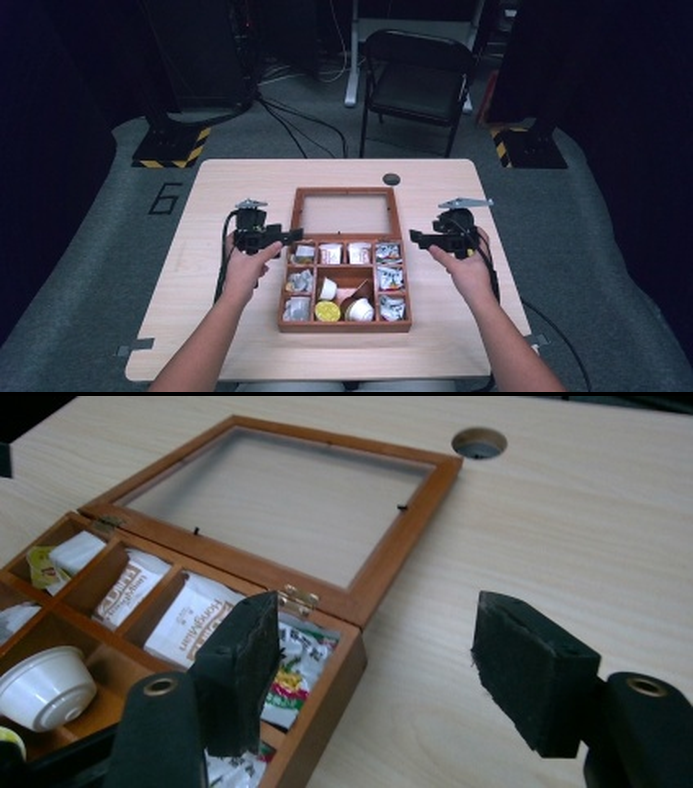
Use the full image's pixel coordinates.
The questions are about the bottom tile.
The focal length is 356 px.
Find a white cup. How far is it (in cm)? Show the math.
Pixel: (44, 686)
Edges: (28, 657), (62, 724)
Span in the image = √((62 - 28)² + (724 - 657)²) = 75 px
Real span ≈ 4.5 cm
Depth = focal length × real span / span in the image = 356 × 4.5 / 75 = 21.4 cm
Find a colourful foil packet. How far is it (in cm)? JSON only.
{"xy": [302, 665], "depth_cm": 19.1}
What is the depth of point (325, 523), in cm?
30.1
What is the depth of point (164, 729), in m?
0.056
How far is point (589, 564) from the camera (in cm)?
24.6
